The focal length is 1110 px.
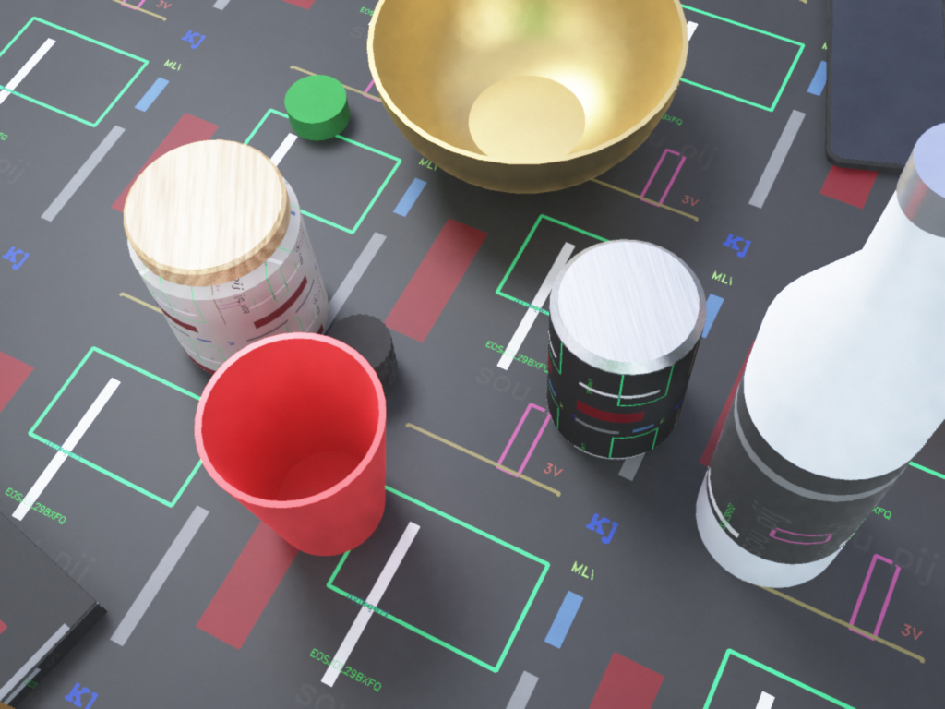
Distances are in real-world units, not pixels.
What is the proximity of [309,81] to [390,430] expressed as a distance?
0.247 metres

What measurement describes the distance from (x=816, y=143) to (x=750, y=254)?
0.095 metres

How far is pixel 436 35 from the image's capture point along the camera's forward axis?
2.333 feet

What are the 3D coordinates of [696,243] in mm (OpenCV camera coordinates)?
(134, -67, 666)

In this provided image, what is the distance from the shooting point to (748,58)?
73.1 centimetres

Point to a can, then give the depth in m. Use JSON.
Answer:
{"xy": [622, 346], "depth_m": 0.511}

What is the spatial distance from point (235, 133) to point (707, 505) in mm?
388

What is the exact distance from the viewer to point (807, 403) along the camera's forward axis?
404mm

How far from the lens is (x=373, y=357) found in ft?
1.980

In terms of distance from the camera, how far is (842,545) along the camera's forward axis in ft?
1.729

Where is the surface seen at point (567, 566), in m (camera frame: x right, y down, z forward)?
(0.049, 0.110, 0.576)

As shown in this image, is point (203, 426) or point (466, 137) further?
point (466, 137)

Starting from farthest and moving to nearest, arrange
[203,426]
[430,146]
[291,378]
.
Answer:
[430,146] > [291,378] > [203,426]

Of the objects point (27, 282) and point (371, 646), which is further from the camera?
point (27, 282)

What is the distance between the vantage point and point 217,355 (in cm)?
60.5

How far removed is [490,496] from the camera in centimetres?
59.7

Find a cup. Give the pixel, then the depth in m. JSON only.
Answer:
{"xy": [299, 439], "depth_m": 0.592}

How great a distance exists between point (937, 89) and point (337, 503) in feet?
1.546

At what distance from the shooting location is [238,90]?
739mm
